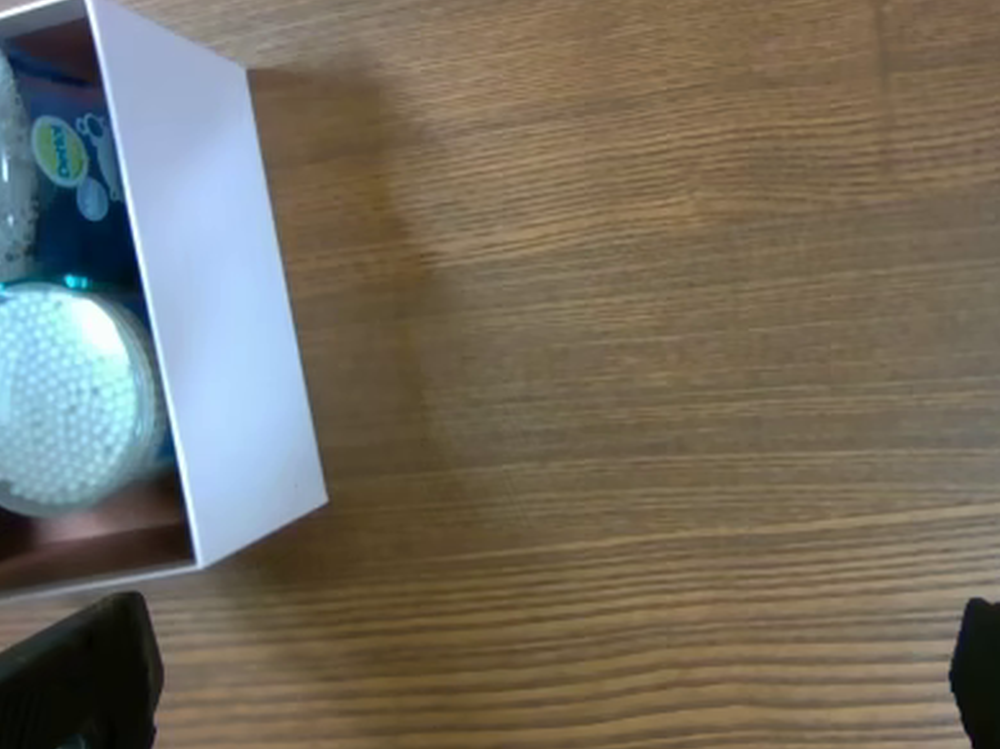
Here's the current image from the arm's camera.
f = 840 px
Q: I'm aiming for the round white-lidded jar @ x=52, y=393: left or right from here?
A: left
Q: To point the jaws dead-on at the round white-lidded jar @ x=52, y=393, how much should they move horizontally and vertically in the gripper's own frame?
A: left by 7.1 inches and down by 2.6 inches
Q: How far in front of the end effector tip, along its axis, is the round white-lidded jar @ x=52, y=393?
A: approx. 6.9 inches
